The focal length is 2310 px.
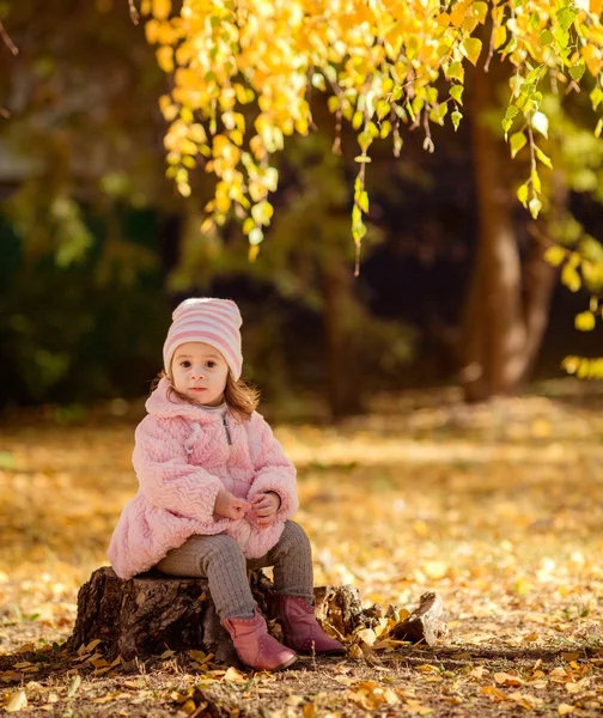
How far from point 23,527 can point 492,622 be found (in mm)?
6452

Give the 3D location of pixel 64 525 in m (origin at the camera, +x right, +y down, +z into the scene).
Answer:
(-1.57, 1.10, 15.28)

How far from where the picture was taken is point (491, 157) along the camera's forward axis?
23.1m

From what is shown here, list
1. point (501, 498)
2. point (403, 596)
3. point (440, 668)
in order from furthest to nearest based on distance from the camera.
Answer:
point (501, 498) → point (403, 596) → point (440, 668)

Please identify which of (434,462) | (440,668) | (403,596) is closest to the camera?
(440,668)

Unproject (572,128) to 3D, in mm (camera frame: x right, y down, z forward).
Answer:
(2188, -1860, 18641)

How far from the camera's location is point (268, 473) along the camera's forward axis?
308 inches

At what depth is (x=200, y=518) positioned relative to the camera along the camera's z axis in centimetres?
752

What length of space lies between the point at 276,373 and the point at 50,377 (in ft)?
8.87

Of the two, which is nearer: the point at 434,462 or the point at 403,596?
the point at 403,596

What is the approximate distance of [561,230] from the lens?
22.4 meters

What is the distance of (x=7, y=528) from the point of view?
15.2m

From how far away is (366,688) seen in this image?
687cm

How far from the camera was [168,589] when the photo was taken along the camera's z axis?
7.82 m

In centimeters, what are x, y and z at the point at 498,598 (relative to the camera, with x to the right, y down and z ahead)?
(89, 108, 1041)

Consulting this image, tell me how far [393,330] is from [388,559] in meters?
12.0

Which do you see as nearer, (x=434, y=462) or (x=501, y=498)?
(x=501, y=498)

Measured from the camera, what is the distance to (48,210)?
2416 centimetres

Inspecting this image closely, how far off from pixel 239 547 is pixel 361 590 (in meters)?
3.48

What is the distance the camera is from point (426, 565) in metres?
11.8

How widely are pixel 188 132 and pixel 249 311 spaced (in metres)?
17.7

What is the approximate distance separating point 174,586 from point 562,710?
171 centimetres

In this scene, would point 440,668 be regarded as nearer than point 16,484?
Yes
